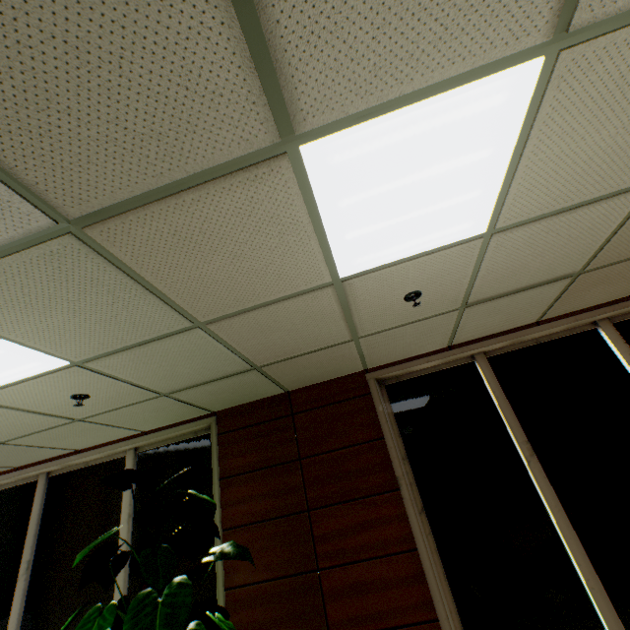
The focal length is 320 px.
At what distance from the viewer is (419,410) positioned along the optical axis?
11.9ft

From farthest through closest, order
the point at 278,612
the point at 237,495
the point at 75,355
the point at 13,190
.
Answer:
the point at 237,495 > the point at 278,612 > the point at 75,355 > the point at 13,190

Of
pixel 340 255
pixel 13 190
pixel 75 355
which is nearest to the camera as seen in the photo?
pixel 13 190

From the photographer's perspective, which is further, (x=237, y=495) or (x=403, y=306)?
(x=237, y=495)

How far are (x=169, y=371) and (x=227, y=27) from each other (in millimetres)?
2489

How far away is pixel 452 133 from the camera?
1332 mm

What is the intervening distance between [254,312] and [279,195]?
3.23 feet

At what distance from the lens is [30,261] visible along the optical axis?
4.77ft

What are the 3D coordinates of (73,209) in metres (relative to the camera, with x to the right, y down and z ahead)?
(-0.98, -0.43, 1.28)

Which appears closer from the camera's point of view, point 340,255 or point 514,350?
point 340,255

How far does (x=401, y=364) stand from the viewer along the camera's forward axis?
12.2 ft

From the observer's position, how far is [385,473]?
10.8 ft

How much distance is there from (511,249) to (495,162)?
89cm

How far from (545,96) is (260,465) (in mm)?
3843

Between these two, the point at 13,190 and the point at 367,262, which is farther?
the point at 367,262

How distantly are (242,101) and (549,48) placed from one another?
112 cm

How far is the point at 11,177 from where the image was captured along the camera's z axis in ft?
3.74

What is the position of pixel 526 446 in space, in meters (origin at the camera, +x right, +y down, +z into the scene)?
(2.14, 1.33, 3.20)

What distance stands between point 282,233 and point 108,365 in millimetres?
1834

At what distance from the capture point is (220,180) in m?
1.30

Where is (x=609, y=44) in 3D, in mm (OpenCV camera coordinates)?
(1080, -990, 1154)

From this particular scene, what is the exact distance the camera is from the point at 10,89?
0.92 meters

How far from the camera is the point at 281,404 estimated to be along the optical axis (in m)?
3.89
